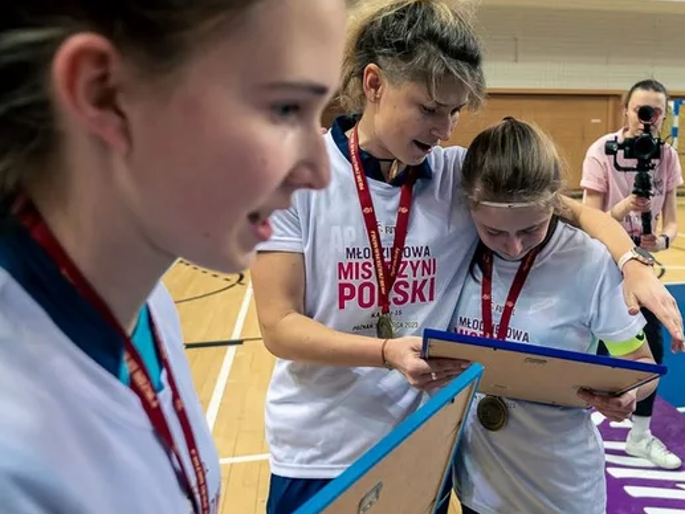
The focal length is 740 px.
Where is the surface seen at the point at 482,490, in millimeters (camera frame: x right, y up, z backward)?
(369, -615, -1870)

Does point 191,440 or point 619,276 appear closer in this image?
point 191,440

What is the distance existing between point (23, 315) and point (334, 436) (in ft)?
3.80

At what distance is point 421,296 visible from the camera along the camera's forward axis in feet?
5.99

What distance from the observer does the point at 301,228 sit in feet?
5.77

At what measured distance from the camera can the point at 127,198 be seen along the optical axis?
0.74 meters

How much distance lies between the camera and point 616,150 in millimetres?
3954

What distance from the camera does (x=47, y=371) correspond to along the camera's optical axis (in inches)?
27.4

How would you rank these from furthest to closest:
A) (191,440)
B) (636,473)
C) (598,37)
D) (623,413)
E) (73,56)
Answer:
(598,37) > (636,473) > (623,413) > (191,440) > (73,56)

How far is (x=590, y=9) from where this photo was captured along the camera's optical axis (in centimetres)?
1497

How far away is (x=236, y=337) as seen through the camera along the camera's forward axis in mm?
6461

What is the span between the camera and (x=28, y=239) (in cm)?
76

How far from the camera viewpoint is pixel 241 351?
19.8ft

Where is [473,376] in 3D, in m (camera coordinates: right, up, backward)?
(0.23, -0.21, -1.27)

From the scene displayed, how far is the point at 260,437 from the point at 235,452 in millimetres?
240

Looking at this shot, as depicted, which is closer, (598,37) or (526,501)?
(526,501)

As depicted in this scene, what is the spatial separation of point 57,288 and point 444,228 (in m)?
1.19

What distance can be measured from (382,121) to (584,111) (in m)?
14.8

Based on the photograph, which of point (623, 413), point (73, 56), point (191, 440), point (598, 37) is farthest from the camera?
point (598, 37)

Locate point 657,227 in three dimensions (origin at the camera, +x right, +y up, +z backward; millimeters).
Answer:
(1756, 173, -3887)

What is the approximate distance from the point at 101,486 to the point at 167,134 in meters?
0.32

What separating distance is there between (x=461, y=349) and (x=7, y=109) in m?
1.02
